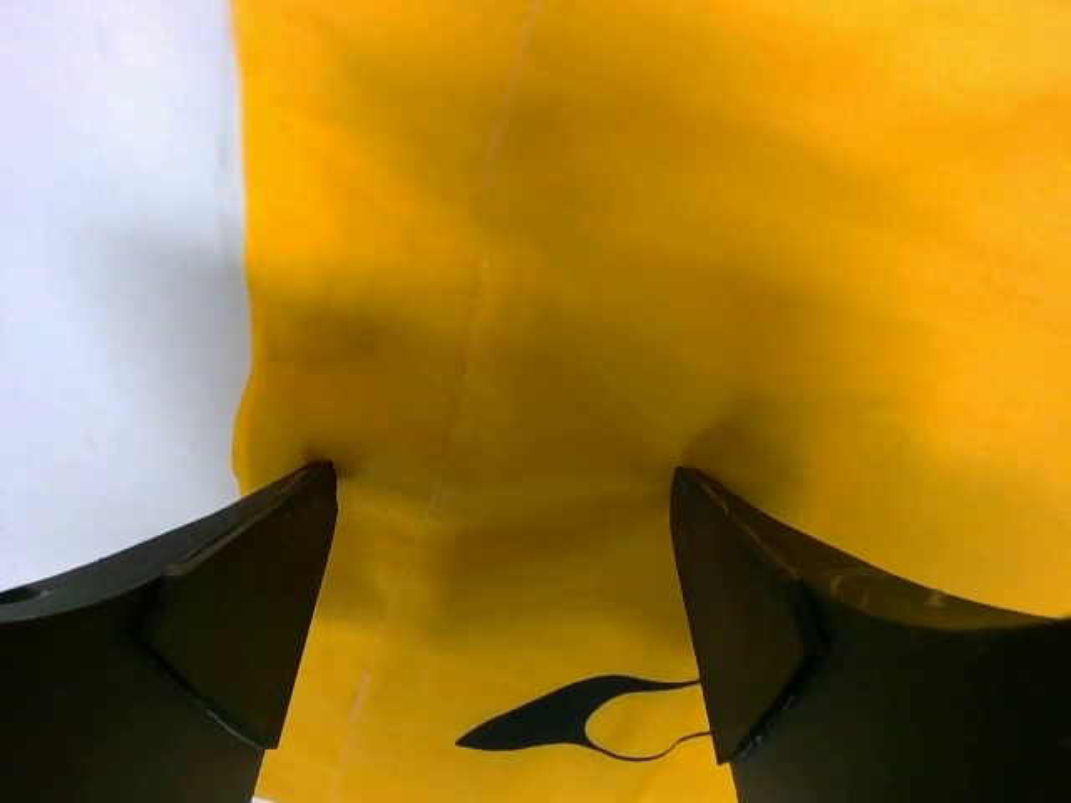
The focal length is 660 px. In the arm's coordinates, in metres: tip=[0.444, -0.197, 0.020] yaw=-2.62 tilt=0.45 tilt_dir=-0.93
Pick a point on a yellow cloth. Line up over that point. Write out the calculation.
Yellow cloth: at (581, 246)
Where the gripper would land: (499, 481)
Gap right in the image ≈ 0.017 m
Gap up in the image ≈ 0.053 m
Image right, in the arm's axes = (cos(yaw), sin(yaw)) = (cos(-2.62), sin(-2.62)) = (-0.867, -0.498)
Image up, in the arm's axes = (-sin(yaw), cos(yaw)) = (0.498, -0.867)
Move = gap right · image right + gap up · image up = 0.017 · (-0.867, -0.498) + 0.053 · (0.498, -0.867) = (0.012, -0.054) m
Target = tip + move = (0.444, -0.197) + (0.012, -0.054) = (0.456, -0.251) m
Length of the move = √(0.012² + (-0.054)²) = 0.055 m
Already lined up (within 0.02 m)? 0.055 ≥ 0.02, so no
